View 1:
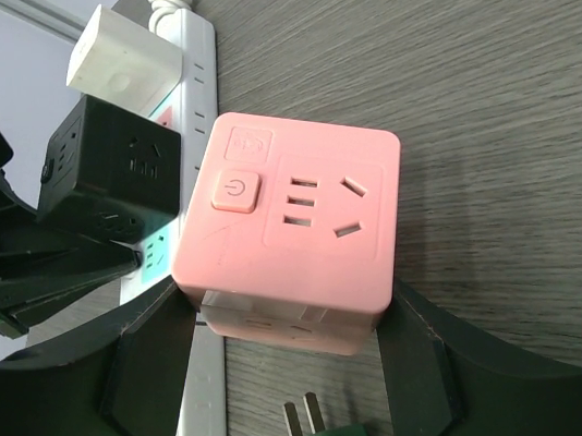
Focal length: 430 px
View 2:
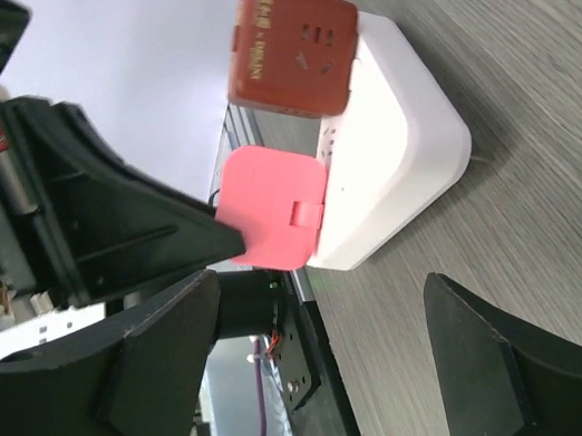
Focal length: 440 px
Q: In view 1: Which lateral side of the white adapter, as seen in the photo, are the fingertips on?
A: right
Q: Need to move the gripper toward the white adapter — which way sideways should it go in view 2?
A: right
